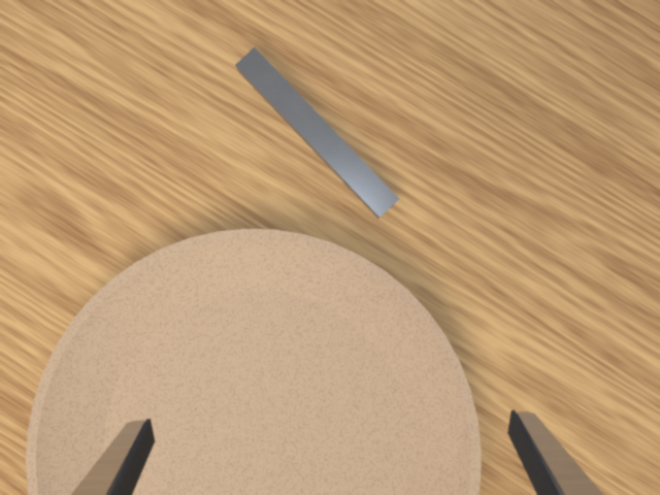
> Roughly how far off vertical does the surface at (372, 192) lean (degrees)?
90 deg
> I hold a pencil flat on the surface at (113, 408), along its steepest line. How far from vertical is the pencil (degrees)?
89 deg
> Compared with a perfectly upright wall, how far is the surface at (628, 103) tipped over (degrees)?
90 deg
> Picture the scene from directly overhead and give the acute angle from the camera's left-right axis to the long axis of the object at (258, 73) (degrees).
47 deg
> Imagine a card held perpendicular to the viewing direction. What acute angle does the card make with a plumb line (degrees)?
88 deg
